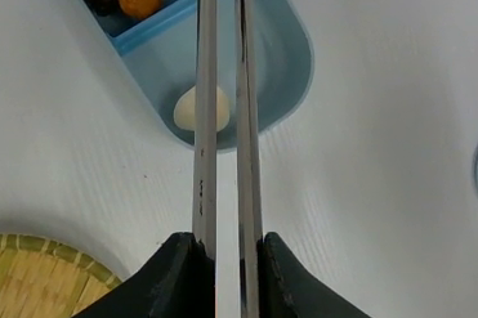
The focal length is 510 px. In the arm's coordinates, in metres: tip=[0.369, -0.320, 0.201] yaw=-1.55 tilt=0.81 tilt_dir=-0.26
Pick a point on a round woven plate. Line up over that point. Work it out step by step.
Round woven plate: pixel (18, 282)
Spot straight below the gripper: (151, 185)
Error right in the image ~ -0.082 m
Error up in the image ~ -0.054 m
Image right, in the arm's axes = (cos(yaw), sin(yaw)) = (cos(-1.55), sin(-1.55)) = (0.021, -1.000)
Image up, in the arm's axes = (-sin(yaw), cos(yaw)) = (1.000, 0.021)
Move = error right * image right + error up * image up = -0.082 * (0.021, -1.000) + (-0.054) * (1.000, 0.021) = (-0.056, 0.081) m
Target = tip + move = (0.369, -0.320) + (-0.056, 0.081) = (0.313, -0.239) m
Distance to move = sqrt((-0.056)**2 + 0.081**2) = 0.098 m
Lined up before the move (within 0.02 m)? 0.098 >= 0.02, so no
